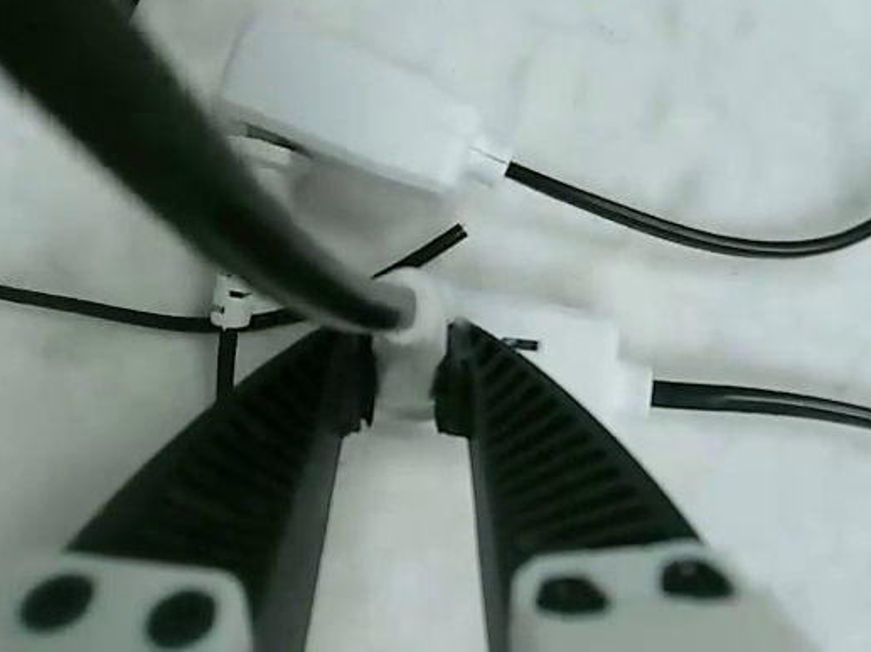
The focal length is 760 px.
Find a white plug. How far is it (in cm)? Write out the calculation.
Position in the image: (351, 108)
Edge pixels: (232, 55), (501, 176)
Apparent span = √((501 - 232)² + (176 - 55)²) = 295 px
Real span ≈ 5.4 cm
Depth = focal length · real span / apparent span = 760 · 5.4 / 295 = 13.9 cm
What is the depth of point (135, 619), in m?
0.070
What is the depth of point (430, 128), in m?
0.137
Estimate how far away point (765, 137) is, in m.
0.158
